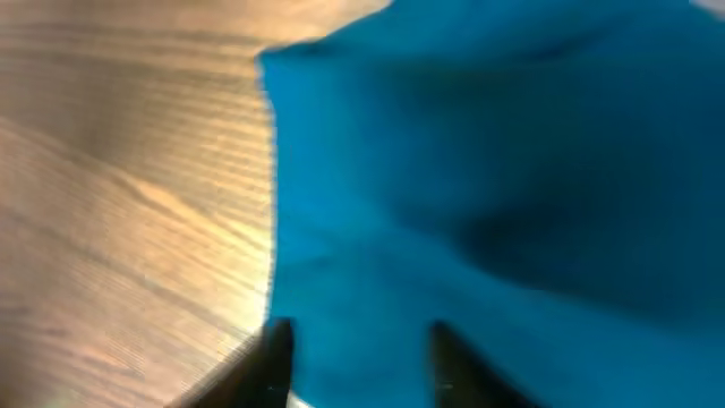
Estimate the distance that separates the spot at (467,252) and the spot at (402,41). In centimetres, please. Approximately 10.5 cm
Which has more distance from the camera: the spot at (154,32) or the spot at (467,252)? The spot at (154,32)
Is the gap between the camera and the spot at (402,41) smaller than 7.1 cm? No
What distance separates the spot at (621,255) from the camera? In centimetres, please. Approximately 16.1 cm
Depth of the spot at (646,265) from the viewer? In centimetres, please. Approximately 15.9 cm
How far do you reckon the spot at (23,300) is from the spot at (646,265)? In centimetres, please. Approximately 45.1 cm
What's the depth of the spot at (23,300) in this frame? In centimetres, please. Approximately 31.8 cm
